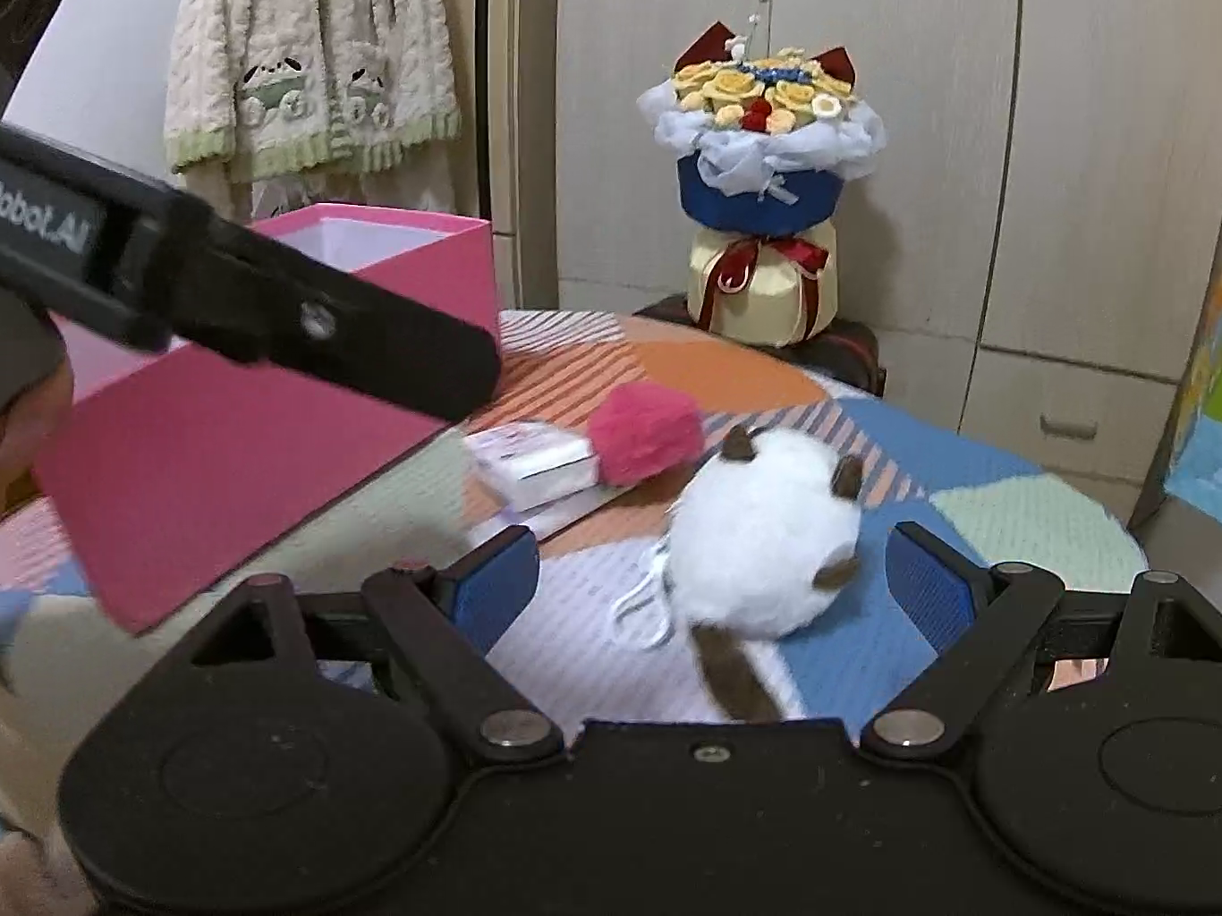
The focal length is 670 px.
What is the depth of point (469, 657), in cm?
6.9
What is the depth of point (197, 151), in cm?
75.3
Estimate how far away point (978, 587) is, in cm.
9.6
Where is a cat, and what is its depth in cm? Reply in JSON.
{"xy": [762, 541], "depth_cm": 23.2}
